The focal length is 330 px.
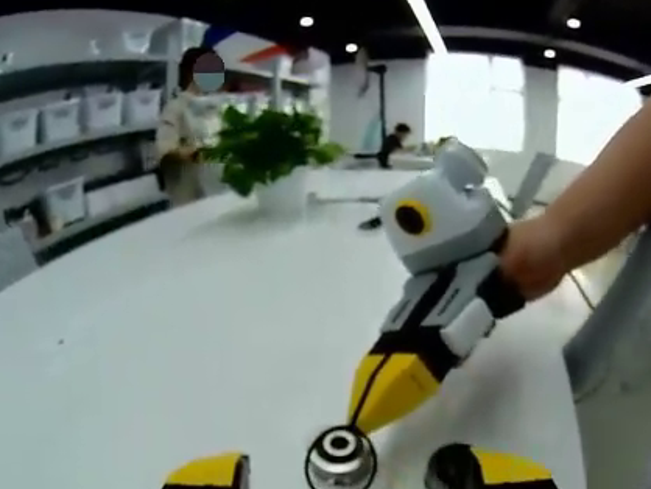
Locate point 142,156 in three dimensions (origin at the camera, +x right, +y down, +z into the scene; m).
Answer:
(-1.557, -0.809, 2.463)

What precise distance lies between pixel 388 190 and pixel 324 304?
2.760 feet

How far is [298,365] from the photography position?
284 millimetres

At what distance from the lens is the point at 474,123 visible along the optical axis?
4.21m

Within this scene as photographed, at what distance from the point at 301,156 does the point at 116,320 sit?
57.5cm

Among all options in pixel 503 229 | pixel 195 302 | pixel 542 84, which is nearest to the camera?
pixel 503 229

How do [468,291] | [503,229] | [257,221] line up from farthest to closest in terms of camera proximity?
[257,221] > [503,229] > [468,291]

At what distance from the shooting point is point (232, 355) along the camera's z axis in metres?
0.30

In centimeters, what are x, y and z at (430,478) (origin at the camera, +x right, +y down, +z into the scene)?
(6.0, 13.5, 15.0)

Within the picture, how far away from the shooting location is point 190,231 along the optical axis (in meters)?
0.82

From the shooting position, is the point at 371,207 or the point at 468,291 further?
the point at 371,207

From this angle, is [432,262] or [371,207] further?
[371,207]

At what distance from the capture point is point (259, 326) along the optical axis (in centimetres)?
35.3

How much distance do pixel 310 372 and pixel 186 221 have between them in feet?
2.63

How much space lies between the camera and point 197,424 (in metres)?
0.22

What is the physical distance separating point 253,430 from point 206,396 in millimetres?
62

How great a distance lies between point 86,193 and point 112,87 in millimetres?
914

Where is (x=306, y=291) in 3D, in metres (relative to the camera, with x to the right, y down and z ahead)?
(-0.025, 0.061, 0.426)

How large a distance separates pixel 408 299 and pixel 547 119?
492.6cm

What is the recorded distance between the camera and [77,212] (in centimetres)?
182.6

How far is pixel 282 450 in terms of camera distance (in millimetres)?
192

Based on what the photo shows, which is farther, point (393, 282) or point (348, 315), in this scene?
point (393, 282)

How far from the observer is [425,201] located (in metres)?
0.21
